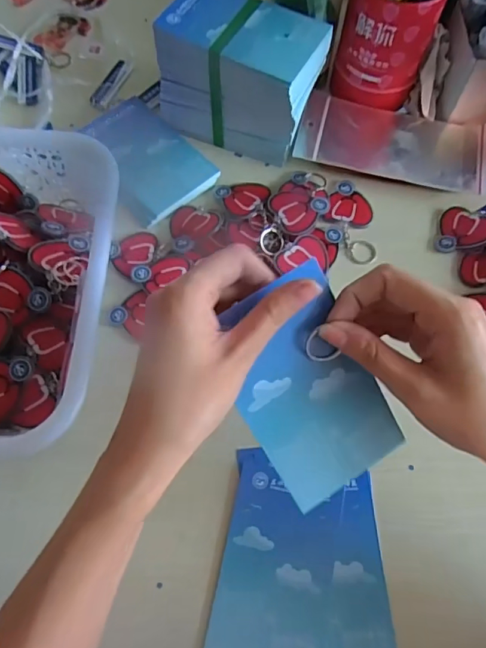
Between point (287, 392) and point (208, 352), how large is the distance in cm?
6.6

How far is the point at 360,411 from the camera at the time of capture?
0.287 metres

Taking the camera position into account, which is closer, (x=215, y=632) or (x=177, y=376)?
(x=177, y=376)

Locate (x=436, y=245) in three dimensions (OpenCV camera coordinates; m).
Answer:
(0.187, -0.076, 0.459)

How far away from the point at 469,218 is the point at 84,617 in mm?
446

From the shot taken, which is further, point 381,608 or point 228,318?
point 381,608

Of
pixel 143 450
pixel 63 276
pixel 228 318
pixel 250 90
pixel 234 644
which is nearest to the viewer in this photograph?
pixel 143 450

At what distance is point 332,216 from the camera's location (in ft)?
1.536

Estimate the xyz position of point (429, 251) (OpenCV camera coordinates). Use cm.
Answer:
(18.0, -6.9, 45.8)

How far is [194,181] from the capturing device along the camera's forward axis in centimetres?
47.1

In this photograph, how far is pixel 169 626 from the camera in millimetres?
329

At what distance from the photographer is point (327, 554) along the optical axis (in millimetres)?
346

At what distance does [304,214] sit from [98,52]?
0.331m

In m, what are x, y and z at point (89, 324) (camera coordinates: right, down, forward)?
(-0.109, 0.000, 0.340)

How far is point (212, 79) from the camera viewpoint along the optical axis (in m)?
0.432

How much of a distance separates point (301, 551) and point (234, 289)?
0.687ft

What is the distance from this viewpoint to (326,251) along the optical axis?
1.456ft

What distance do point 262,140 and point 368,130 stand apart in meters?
0.140

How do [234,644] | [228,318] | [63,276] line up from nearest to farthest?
[228,318] → [234,644] → [63,276]

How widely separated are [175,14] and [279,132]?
134 mm

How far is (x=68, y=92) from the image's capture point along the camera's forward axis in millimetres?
522

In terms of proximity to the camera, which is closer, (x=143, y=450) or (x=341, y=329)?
(x=143, y=450)

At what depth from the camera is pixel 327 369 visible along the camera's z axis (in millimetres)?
279
